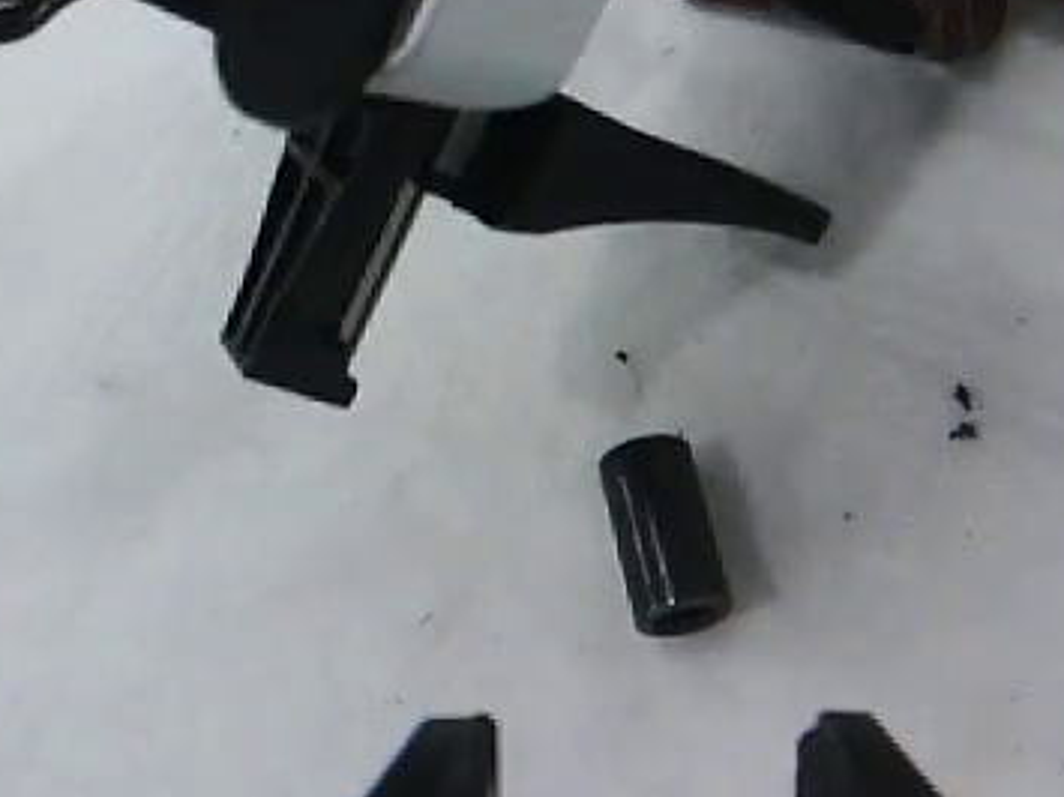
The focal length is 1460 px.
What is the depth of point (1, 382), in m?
0.37
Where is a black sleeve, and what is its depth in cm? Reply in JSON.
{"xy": [663, 537], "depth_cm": 26.5}
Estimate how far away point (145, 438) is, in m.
0.34
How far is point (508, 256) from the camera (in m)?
0.32
